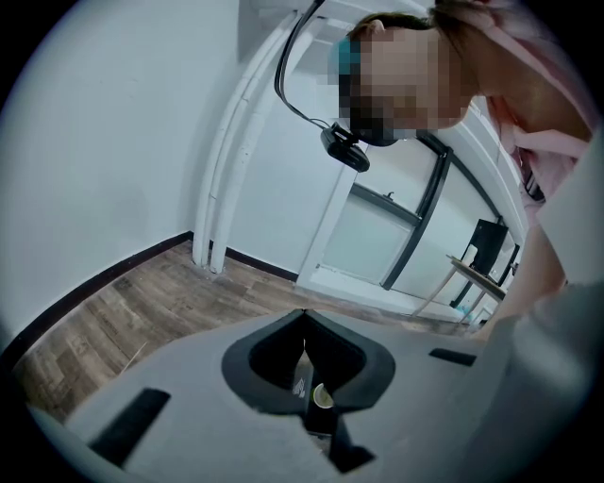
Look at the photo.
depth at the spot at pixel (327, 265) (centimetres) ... 141.0
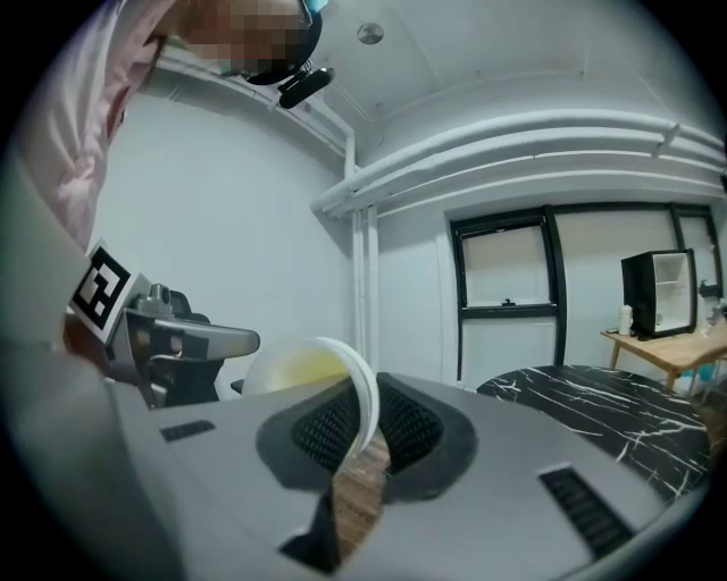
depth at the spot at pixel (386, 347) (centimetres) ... 165.0
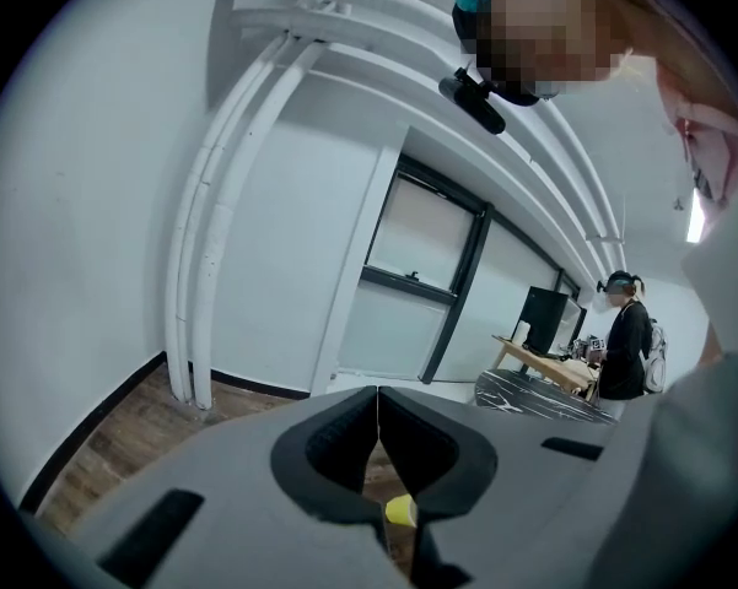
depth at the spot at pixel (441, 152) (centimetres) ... 96.2
